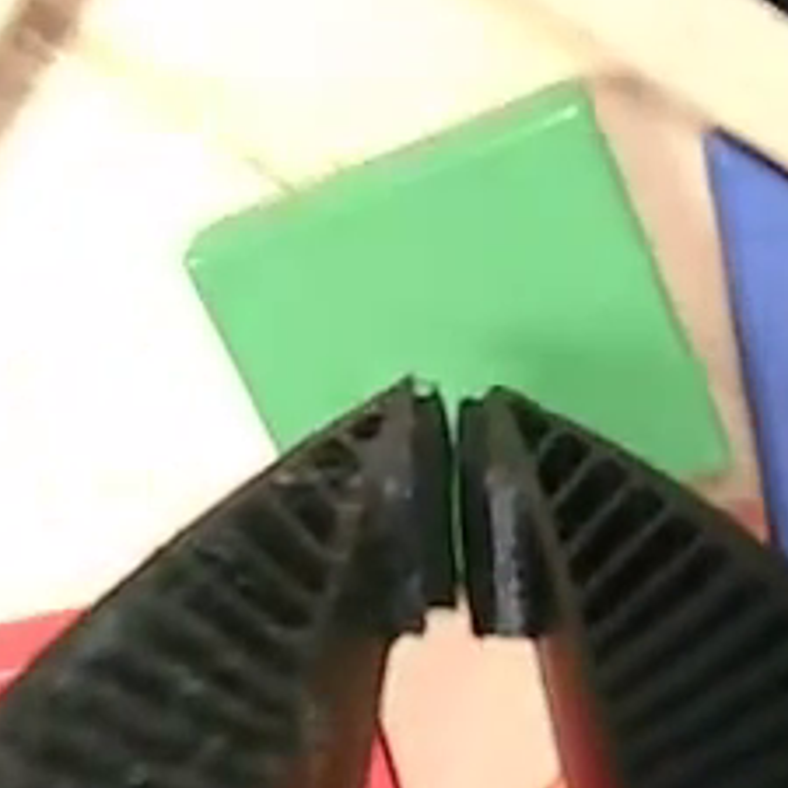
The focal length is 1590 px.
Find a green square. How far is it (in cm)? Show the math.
Location: (474, 260)
Edges: (266, 426), (656, 270)
Apparent span = √((656 − 266)² + (426 − 270)²) = 420 px
Actual span ≈ 3.6 cm
Distance from the camera = focal length × actual span ÷ apparent span = 1590 × 3.6 ÷ 420 = 13.6 cm
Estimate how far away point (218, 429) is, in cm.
14.4
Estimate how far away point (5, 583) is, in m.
0.148
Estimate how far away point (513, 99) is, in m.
0.136
